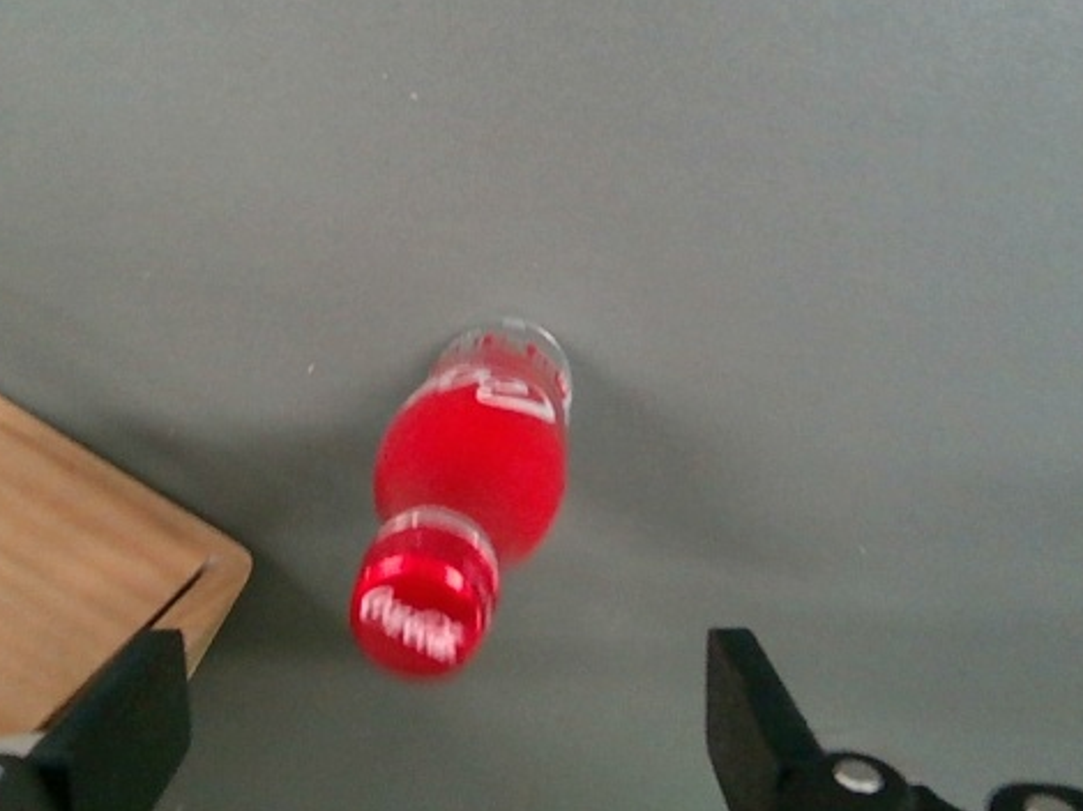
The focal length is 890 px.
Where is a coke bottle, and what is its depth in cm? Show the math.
Position in the image: (473, 450)
Endpoints: (375, 481), (554, 514)
Size in the image = sqrt((554 - 375)**2 + (514 - 481)**2) = 182 px
Physical size ~ 4.7 cm
Depth = focal length * physical size / size in the image = 890 * 4.7 / 182 = 23.0 cm
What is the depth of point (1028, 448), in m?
0.335
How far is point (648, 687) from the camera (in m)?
0.368
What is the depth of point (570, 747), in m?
0.377
